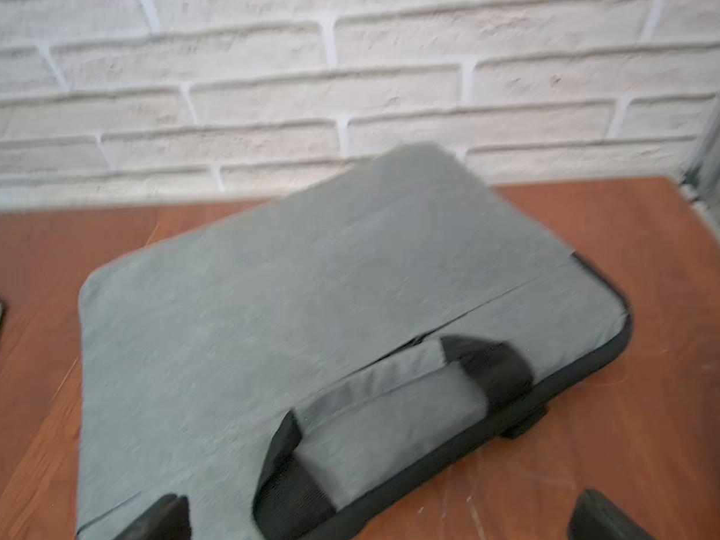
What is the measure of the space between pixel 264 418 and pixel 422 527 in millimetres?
117

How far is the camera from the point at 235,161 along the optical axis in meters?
0.478

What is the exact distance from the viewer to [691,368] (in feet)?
0.877

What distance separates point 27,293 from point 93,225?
0.349 feet

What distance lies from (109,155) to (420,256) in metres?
0.399

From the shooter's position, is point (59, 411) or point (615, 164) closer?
point (59, 411)

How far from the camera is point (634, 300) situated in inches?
12.42

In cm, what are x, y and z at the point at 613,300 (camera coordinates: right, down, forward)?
(19.6, 2.2, 28.5)

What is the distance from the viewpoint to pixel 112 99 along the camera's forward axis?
0.447 m

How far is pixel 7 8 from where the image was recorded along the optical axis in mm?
399

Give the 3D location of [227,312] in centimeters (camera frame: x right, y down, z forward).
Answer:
(-10.4, 3.3, 31.7)

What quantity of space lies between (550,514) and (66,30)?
55.6 centimetres

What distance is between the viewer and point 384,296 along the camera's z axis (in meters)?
0.302

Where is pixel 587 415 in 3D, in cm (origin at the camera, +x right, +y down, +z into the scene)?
(15.8, 9.5, 25.3)

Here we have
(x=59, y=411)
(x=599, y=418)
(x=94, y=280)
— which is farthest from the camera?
(x=94, y=280)

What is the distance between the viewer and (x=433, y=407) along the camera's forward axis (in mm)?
241

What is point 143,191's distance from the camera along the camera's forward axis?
52.3 centimetres

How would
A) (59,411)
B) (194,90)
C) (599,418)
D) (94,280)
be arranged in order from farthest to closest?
(194,90), (94,280), (59,411), (599,418)

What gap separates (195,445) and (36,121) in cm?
42.7

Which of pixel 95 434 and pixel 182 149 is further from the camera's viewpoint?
pixel 182 149

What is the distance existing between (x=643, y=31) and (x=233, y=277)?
0.436 m

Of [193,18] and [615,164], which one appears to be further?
[615,164]

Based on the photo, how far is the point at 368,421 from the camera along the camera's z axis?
240 millimetres
